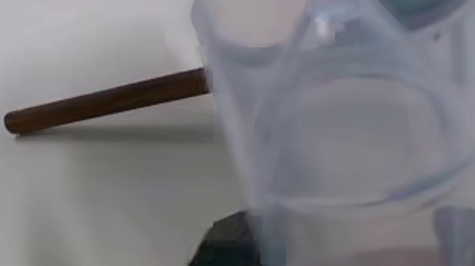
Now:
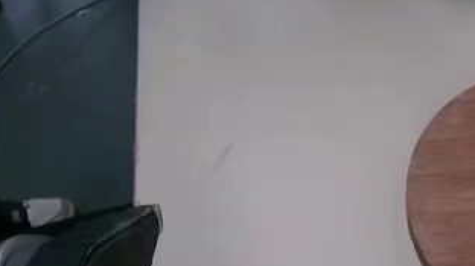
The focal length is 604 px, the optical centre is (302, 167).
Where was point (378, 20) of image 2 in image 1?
[125, 224]
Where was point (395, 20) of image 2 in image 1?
[147, 220]
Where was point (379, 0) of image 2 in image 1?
[129, 195]
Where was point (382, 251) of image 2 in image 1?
out of view
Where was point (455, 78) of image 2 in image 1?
out of view
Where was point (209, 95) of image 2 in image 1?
out of view
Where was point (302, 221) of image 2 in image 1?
out of view
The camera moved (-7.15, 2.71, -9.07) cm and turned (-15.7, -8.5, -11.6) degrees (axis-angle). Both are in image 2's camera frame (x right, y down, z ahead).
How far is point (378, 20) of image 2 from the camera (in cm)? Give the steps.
Match in image 1: (125, 224)
Lens distortion: small
With the camera's turn undone = (125, 224) rotated by (15.7, 8.5, 11.6) degrees = (226, 31)
Shift in x = 226 - 378 = -152 px
Pixels from centre = 226 - 302 = -76 px
Depth = (focal length * move right - pixels from centre * move ahead) / shift = (604 * (-7.15) - (-76) * (-9.07)) / (-152) = (-4318.6 - 689.32) / (-152) = -5007.92 / (-152) = 32.9 cm
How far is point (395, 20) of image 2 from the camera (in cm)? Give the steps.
Match in image 1: (147, 220)
Lens distortion: small
With the camera's turn undone = (147, 220) rotated by (15.7, 8.5, 11.6) degrees = (247, 31)
Shift in x = 247 - 395 = -148 px
Pixels from centre = 247 - 302 = -55 px
Depth = (focal length * move right - pixels from centre * move ahead) / shift = (604 * (-7.15) - (-55) * (-9.07)) / (-148) = (-4318.6 - 498.85) / (-148) = -4817.45 / (-148) = 32.6 cm
